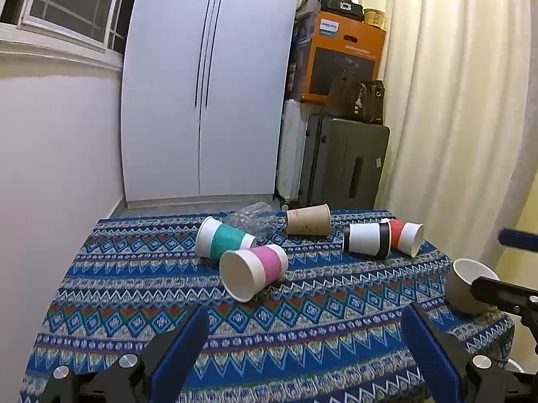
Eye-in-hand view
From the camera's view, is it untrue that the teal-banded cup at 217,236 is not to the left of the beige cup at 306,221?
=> yes
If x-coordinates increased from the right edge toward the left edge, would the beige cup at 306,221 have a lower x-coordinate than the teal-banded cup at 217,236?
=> yes
